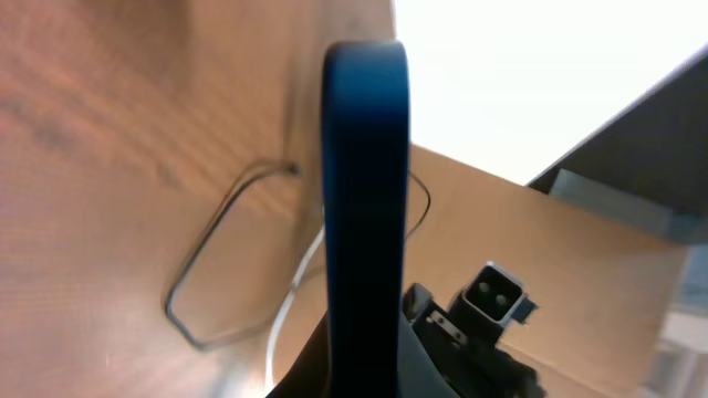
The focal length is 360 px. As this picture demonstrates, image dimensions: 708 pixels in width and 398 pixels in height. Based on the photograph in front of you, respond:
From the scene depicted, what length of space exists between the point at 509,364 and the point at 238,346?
0.402 meters

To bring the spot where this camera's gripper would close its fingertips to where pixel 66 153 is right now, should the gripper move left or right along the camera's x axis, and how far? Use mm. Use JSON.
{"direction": "left", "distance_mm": 154}

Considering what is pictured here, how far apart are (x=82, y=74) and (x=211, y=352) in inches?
15.42

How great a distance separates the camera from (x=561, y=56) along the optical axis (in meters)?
0.514

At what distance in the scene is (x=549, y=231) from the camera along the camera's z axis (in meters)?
0.970

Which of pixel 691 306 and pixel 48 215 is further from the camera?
pixel 691 306

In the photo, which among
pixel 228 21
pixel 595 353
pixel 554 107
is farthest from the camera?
pixel 595 353

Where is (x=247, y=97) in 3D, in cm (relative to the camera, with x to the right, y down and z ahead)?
(-9.4, -8.8, 30.9)

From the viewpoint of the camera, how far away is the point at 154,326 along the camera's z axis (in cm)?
32.6

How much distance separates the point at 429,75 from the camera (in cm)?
69.5

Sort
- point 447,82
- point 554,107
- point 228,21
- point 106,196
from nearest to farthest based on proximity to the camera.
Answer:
point 106,196 → point 228,21 → point 554,107 → point 447,82

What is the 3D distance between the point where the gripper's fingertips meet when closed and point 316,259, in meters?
0.656

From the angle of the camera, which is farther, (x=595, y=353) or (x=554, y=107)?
(x=595, y=353)

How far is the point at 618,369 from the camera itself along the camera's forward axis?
879 millimetres

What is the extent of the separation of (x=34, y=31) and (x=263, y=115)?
7.69 inches

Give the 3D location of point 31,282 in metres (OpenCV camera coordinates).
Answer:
(-0.185, 0.047, 0.202)

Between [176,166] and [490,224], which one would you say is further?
[490,224]

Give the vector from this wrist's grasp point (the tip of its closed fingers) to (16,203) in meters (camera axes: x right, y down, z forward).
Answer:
(-0.169, -0.032, 0.082)

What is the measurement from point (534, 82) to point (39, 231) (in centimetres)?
65.1

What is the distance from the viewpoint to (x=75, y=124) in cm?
18.7

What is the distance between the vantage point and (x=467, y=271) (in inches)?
39.26

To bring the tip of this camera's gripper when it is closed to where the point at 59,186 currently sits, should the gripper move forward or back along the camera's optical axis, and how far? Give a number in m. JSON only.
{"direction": "forward", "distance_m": 0.098}

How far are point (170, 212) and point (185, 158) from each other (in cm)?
4.7

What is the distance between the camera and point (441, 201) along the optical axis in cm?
104.5

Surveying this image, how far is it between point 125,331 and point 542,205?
99.2 cm

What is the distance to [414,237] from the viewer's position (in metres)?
1.042

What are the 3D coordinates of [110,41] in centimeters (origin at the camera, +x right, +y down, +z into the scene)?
(-12.8, -8.2, 18.5)
